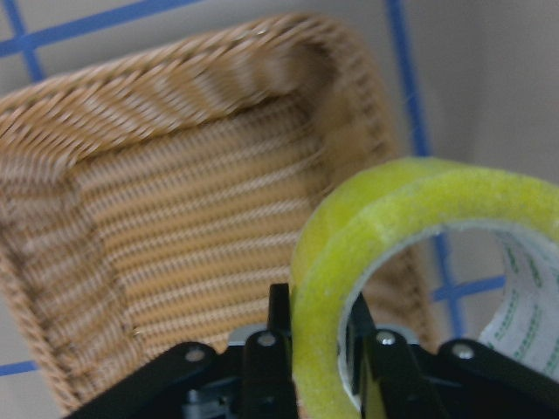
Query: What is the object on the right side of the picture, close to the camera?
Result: It is a roll of yellow-green tape.
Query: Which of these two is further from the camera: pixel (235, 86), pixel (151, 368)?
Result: Pixel (235, 86)
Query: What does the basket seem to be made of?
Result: It seems to be made of woven wicker or a similar tan fibre.
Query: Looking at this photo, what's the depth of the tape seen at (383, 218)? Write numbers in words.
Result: Twelve centimetres
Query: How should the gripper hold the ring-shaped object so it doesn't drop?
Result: Pinch its ring wall firmly from both sides.
